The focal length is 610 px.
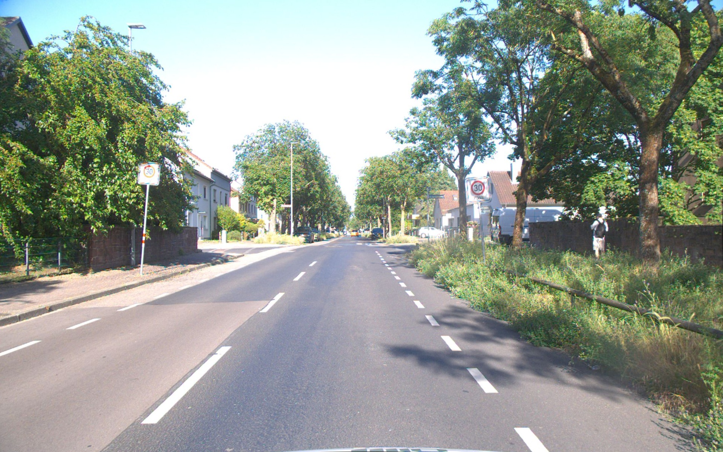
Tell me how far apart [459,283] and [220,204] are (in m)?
59.6

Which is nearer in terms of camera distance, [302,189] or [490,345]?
[490,345]

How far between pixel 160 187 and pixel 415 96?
9.68m

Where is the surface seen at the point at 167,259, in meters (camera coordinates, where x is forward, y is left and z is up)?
(27.12, 8.90, -1.57)

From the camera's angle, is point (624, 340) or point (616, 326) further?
point (616, 326)

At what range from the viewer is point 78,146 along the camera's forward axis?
59.5 feet

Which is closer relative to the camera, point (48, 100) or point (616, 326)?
point (616, 326)

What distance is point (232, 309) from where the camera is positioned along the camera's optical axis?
36.8 ft

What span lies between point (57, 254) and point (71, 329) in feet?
32.0

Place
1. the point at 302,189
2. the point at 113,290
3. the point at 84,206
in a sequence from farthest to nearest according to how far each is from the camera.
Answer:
the point at 302,189, the point at 84,206, the point at 113,290

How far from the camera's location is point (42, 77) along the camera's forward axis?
54.2 feet

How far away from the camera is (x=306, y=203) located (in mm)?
71617

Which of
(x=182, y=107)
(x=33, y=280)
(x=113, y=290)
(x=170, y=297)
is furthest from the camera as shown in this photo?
(x=182, y=107)

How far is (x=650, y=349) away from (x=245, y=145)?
57096 millimetres

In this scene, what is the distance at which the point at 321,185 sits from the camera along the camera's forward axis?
7075cm

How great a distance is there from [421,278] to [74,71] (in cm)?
1142

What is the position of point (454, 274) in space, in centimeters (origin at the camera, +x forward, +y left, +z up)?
(1490, -213, -122)

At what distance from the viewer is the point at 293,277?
17751 mm

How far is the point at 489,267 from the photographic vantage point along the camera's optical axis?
13.9 metres

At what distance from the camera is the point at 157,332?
29.5ft

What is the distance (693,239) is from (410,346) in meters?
13.2

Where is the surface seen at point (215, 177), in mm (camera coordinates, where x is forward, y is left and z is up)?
(67522, 16838, 4688)

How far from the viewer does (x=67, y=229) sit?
1803 cm
